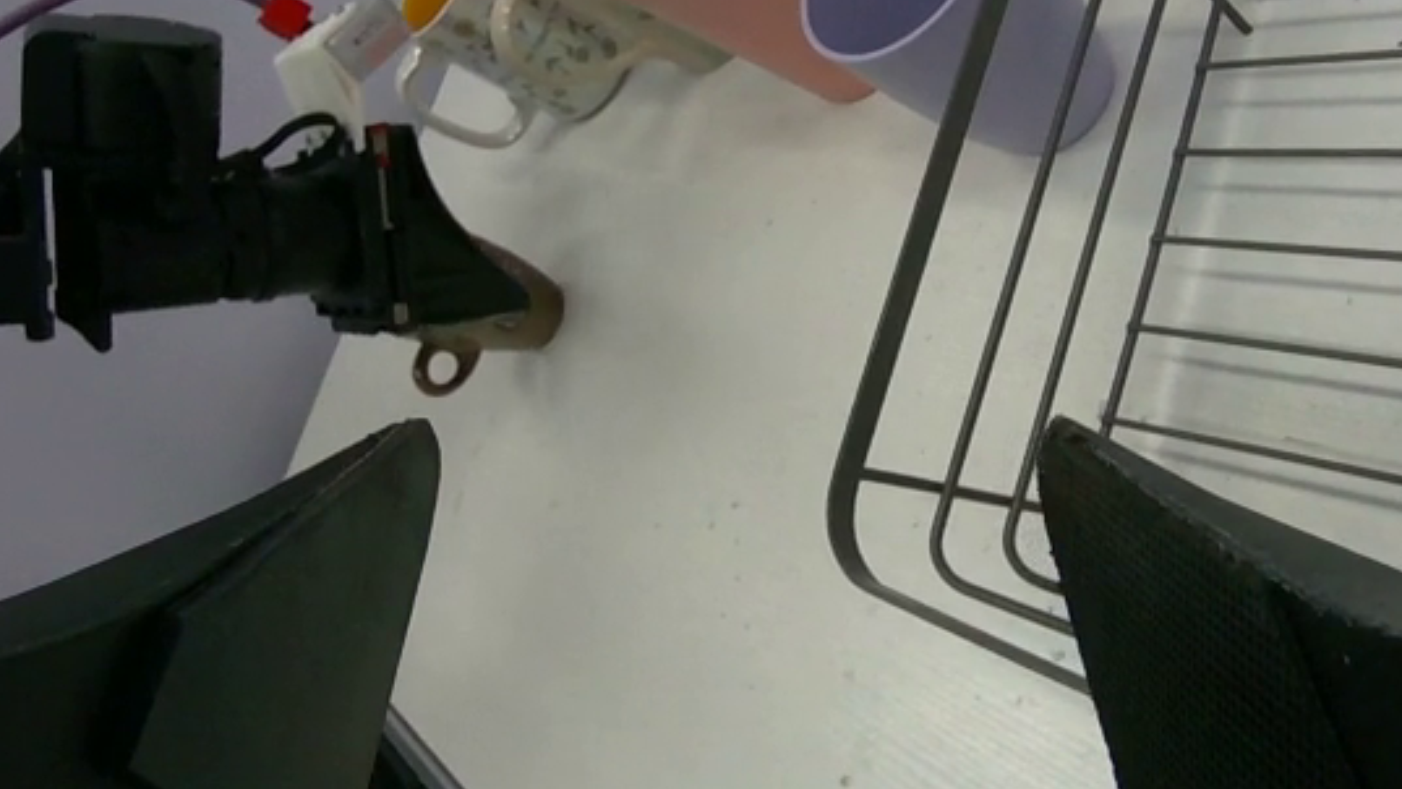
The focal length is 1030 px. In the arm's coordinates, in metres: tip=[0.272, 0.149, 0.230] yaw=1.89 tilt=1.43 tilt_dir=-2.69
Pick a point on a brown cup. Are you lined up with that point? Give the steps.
Brown cup: pixel (492, 325)
Spot straight below the gripper: (1280, 618)
Offset right in the image: about -0.308 m
Offset up in the image: about 0.173 m
Image right, in the arm's axes = (cos(yaw), sin(yaw)) = (cos(1.89), sin(1.89)) = (-0.314, 0.949)
Image up, in the arm's axes = (-sin(yaw), cos(yaw)) = (-0.949, -0.314)
Move = offset right * image right + offset up * image up = -0.308 * (-0.314, 0.949) + 0.173 * (-0.949, -0.314) = (-0.067, -0.347) m
New position = tip + move = (0.272, 0.149) + (-0.067, -0.347) = (0.205, -0.198) m
Distance to move = sqrt((-0.067)^2 + (-0.347)^2) = 0.353 m
Lined up (within 0.02 m)? 0.353 >= 0.02, so no
